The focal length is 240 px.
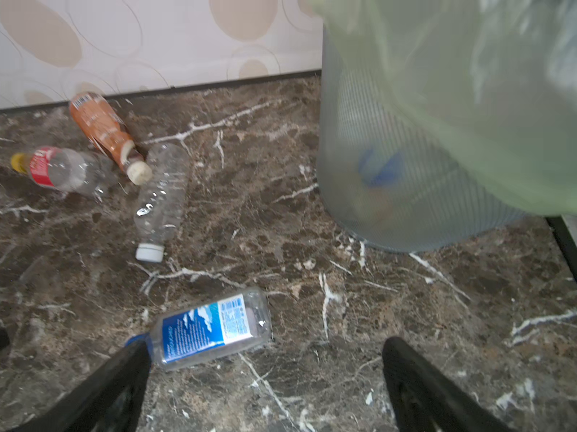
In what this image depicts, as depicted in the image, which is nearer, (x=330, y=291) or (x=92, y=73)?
(x=330, y=291)

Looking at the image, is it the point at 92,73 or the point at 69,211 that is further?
the point at 92,73

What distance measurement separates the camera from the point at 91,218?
347 millimetres

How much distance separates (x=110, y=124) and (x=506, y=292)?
0.57 meters

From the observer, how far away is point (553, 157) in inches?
3.38

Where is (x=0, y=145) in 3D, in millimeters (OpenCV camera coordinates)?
(-534, -122, 398)

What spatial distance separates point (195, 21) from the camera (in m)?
0.38

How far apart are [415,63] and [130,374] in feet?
0.48

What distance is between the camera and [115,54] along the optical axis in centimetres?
40.1

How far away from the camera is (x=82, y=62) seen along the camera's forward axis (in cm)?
40.3

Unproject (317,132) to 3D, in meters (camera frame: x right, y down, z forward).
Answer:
(0.044, -0.126, 0.393)

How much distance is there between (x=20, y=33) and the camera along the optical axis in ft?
1.15

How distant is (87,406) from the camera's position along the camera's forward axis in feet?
0.20

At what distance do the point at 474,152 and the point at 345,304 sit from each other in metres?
0.24

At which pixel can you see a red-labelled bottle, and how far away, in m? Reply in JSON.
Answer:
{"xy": [58, 170], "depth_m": 0.314}

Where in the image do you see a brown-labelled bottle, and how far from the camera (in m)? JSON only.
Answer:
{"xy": [104, 130], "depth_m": 0.336}

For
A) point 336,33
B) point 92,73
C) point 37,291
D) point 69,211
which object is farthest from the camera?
point 92,73

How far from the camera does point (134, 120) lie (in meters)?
0.41

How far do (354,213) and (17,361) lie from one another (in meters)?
0.46
